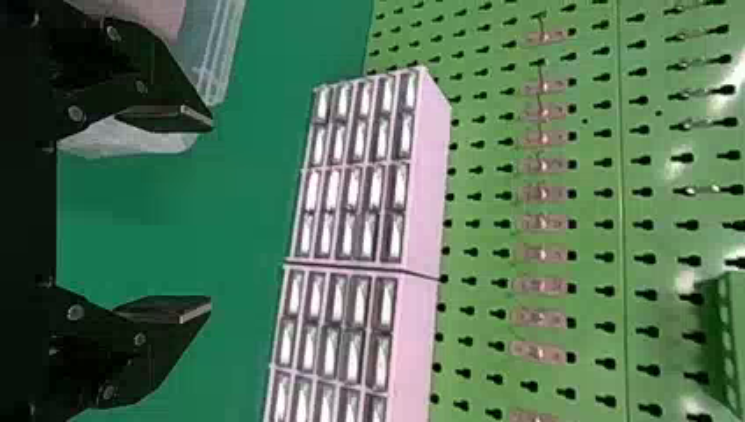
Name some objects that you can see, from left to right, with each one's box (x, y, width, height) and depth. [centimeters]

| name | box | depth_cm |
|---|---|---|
| clear plastic container | [60, 0, 186, 158] | 36.6 |
| pink storage box | [264, 266, 174, 156] | 54.3 |
| pink storage box | [288, 67, 162, 211] | 61.5 |
| green pegboard | [367, 0, 378, 422] | 57.6 |

